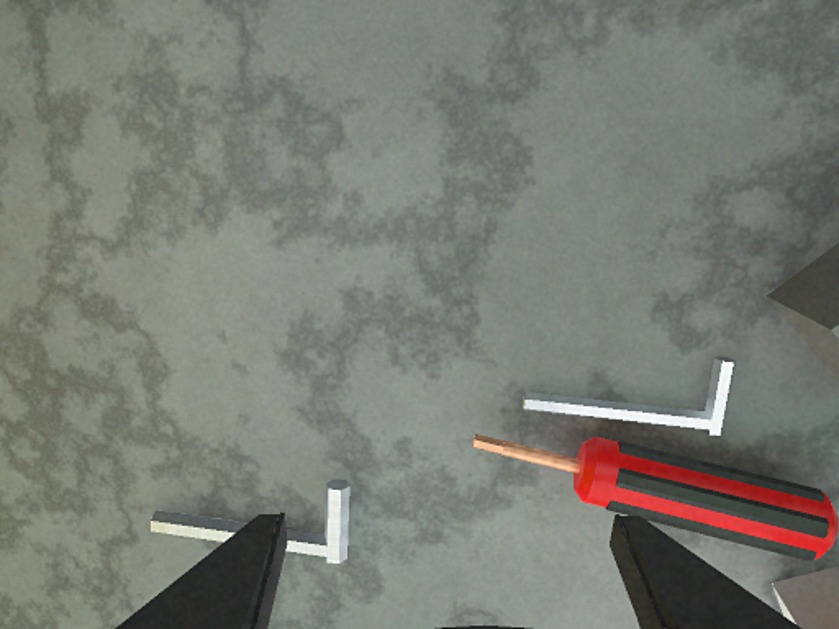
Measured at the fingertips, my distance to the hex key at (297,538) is 4.6 inches.
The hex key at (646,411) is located 3.8 inches from the end effector's fingertips.
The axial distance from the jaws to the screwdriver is 1.8 inches.
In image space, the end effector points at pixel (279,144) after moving up.
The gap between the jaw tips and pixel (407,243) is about 4.0 inches.
